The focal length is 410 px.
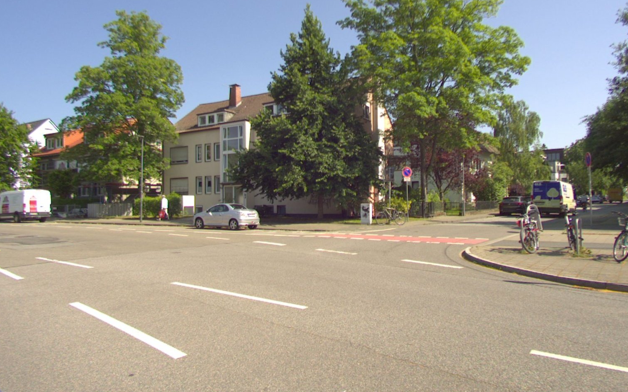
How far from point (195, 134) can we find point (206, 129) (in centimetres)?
115

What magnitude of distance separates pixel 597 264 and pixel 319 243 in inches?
309

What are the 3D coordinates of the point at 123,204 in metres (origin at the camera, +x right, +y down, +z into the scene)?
(-20.40, 0.85, 44.38)

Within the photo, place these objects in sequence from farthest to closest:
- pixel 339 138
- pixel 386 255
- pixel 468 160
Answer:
pixel 468 160 → pixel 339 138 → pixel 386 255

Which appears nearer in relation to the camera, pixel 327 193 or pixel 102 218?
pixel 327 193

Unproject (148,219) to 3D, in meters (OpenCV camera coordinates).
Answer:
(-13.43, 1.83, 33.67)

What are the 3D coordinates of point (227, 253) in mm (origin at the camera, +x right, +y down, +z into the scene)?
(-2395, 1542, 11533)

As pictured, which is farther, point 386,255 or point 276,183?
point 276,183

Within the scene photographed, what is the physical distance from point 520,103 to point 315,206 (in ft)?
109

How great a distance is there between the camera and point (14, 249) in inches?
524

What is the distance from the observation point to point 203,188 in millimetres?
36669

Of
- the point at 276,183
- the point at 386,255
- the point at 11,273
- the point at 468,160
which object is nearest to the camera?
the point at 11,273

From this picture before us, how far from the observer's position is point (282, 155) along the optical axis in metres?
23.1

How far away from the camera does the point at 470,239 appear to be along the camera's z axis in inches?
585

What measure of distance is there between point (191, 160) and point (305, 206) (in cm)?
1280

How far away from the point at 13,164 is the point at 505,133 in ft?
188

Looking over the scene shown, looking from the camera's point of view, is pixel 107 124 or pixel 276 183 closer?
pixel 276 183

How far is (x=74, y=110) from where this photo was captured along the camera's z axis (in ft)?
122

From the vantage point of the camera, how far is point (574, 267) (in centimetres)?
825

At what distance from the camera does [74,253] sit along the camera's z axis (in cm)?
1172

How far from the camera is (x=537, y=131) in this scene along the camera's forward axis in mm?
49944

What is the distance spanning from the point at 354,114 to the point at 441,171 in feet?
29.3

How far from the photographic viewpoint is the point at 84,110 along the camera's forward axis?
37987mm
